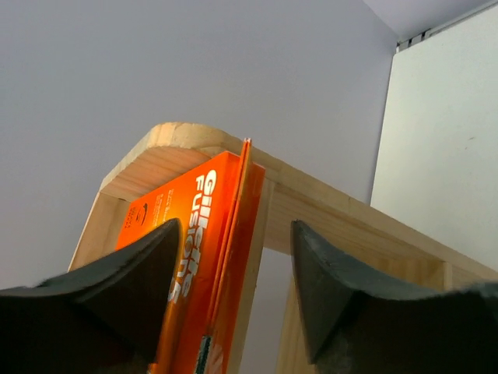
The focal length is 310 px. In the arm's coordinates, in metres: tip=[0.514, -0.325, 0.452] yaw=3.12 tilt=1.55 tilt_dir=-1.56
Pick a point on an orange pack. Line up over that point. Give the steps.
Orange pack: pixel (222, 186)
Where the gripper would land: (237, 225)
Offset right in the image ≈ 0.014 m (measured in the arm's xy plane; from this camera angle, the point appears left of the landing spot)
Offset up in the image ≈ 0.007 m
Image right, in the arm's axes = (cos(yaw), sin(yaw)) = (cos(3.12), sin(3.12)) = (-1.000, 0.022)
Image up, in the arm's axes = (-sin(yaw), cos(yaw)) = (-0.022, -1.000)
Move = offset right * image right + offset up * image up = 0.014 * (-1.000, 0.022) + 0.007 * (-0.022, -1.000) = (-0.014, -0.007) m
New position = tip + move = (0.514, -0.325) + (-0.014, -0.007) = (0.500, -0.332) m
Distance to move = sqrt((-0.014)^2 + (-0.007)^2) = 0.016 m
Already lined up (within 0.02 m)? 0.016 < 0.02, so yes
